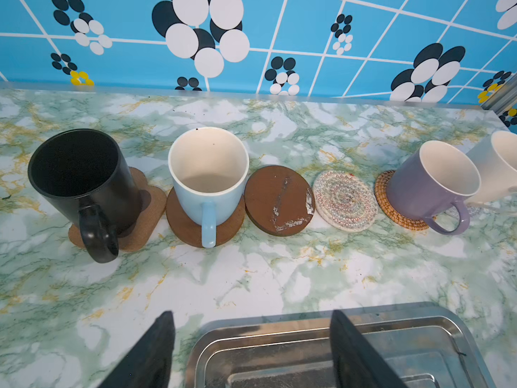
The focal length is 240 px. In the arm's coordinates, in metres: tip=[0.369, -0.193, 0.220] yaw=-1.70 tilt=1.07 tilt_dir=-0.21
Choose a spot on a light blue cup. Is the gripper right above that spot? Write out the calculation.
Light blue cup: at (208, 161)
Spot straight below the gripper: (219, 346)
Error right in the picture ≈ -0.029 m
Error up in the picture ≈ 0.180 m
Picture right, in the arm's axes = (cos(yaw), sin(yaw)) = (cos(-1.70), sin(-1.70)) = (-0.129, -0.992)
Picture up, in the arm's axes = (-sin(yaw), cos(yaw)) = (0.992, -0.129)
Move = error right × picture right + error up × picture up = -0.029 × (-0.129, -0.992) + 0.180 × (0.992, -0.129) = (0.182, 0.006) m
Target = tip + move = (0.369, -0.193) + (0.182, 0.006) = (0.551, -0.187) m
Distance to move = √(0.182² + 0.006²) = 0.182 m
Lined up (within 0.02 m)? 0.182 ≥ 0.02, so no
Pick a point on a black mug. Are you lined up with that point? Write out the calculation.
Black mug: at (78, 170)
Spot straight below the gripper: (219, 346)
Error right in the picture ≈ -0.179 m
Error up in the picture ≈ 0.162 m
Picture right, in the arm's axes = (cos(yaw), sin(yaw)) = (cos(-1.70), sin(-1.70)) = (-0.129, -0.992)
Picture up, in the arm's axes = (-sin(yaw), cos(yaw)) = (0.992, -0.129)
Move = error right × picture right + error up × picture up = -0.179 × (-0.129, -0.992) + 0.162 × (0.992, -0.129) = (0.184, 0.157) m
Target = tip + move = (0.369, -0.193) + (0.184, 0.157) = (0.553, -0.036) m
Distance to move = √(0.184² + 0.157²) = 0.242 m
Lined up (within 0.02 m)? 0.242 ≥ 0.02, so no
